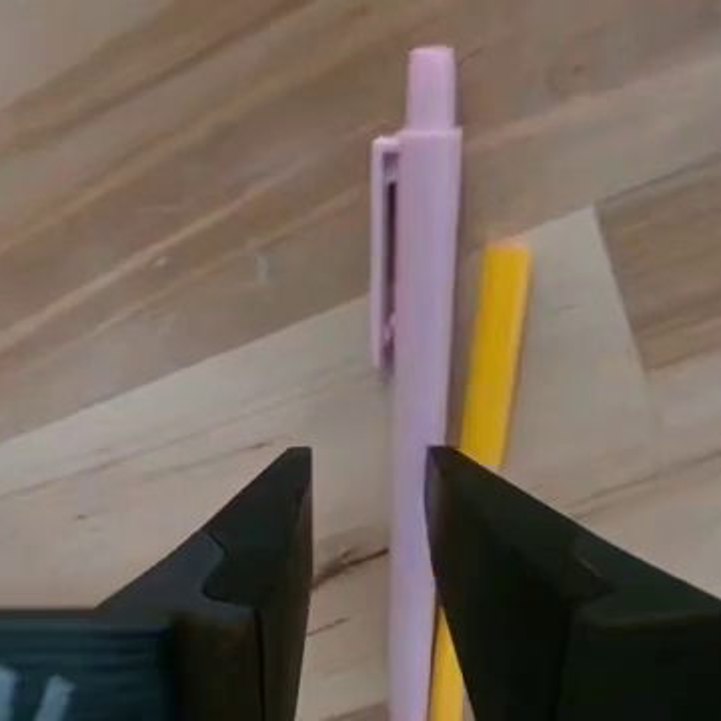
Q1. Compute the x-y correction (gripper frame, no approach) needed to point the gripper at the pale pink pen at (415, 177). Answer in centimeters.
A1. Right: 0.5 centimeters, then up: 4.7 centimeters.

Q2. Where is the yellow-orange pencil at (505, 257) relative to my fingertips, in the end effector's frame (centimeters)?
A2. Right: 2.0 centimeters, then up: 3.5 centimeters, then forward: 0.7 centimeters.

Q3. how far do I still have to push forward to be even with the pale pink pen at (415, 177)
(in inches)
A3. 0.3 inches.

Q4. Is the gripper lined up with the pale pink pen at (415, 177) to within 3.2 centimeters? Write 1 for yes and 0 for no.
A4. 0

